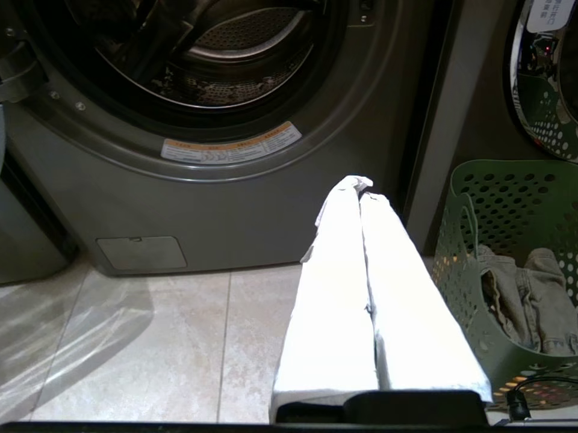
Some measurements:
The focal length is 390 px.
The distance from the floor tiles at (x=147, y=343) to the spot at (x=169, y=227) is 23 centimetres.
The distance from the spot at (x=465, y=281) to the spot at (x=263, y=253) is 41 centimetres.
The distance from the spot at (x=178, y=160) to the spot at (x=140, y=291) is 35 centimetres.
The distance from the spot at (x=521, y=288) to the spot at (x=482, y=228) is 13 centimetres.
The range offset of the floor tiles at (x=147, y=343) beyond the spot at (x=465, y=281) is 22 centimetres.
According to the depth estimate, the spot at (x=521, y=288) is 70 centimetres from the camera.
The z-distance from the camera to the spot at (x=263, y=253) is 83 centimetres.
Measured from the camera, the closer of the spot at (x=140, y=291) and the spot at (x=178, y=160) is the spot at (x=178, y=160).
